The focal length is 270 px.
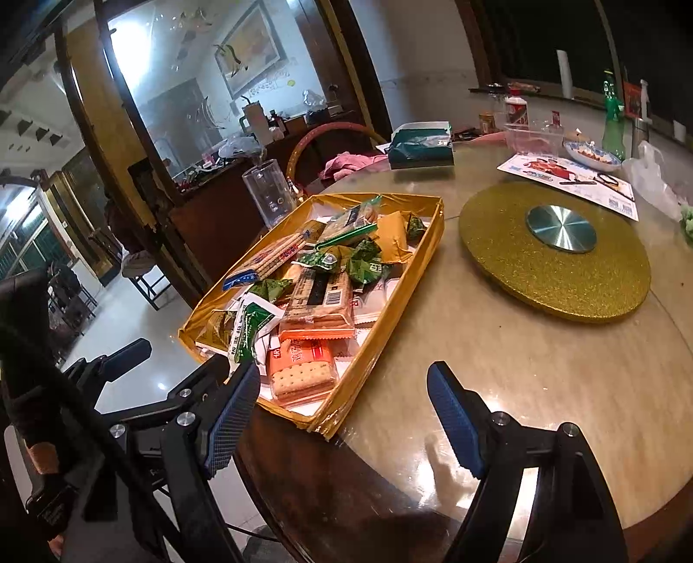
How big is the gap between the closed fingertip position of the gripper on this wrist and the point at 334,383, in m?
0.09

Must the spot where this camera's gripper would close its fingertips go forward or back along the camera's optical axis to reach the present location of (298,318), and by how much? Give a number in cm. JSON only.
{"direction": "forward", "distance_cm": 9.2}

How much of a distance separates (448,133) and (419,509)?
61.1 centimetres

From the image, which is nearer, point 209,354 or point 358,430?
point 358,430

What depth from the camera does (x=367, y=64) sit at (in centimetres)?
128.6

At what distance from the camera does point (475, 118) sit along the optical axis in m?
1.26

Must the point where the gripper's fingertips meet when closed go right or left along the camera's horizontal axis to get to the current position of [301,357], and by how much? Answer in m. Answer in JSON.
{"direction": "left", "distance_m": 0.038}

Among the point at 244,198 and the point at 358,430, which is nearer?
the point at 358,430

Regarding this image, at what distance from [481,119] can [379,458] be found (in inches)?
38.24

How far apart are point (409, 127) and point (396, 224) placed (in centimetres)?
33.8

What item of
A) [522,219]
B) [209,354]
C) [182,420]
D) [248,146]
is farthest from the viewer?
[248,146]

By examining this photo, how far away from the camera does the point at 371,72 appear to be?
1.32 metres

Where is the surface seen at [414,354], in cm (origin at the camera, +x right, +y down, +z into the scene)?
(7.2, 6.1, 25.9)

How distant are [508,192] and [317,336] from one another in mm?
402

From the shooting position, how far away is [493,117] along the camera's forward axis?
61.9cm

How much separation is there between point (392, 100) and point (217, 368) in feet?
6.87

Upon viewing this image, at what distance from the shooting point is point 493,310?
0.862ft

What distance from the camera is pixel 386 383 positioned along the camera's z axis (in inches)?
9.65

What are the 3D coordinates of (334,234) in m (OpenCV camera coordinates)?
(-0.011, -0.066, 0.297)

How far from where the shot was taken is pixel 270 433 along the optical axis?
0.24m

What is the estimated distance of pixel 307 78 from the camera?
4.129 ft

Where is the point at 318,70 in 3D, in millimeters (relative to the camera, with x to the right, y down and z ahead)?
(-168, -1454, 1290)

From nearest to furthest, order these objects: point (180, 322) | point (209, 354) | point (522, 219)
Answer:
point (209, 354), point (522, 219), point (180, 322)

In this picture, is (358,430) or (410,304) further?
(410,304)

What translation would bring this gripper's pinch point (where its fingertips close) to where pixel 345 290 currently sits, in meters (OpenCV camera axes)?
(0.000, -0.039, 0.118)

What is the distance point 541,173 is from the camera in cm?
38.7

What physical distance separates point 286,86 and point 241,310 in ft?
5.04
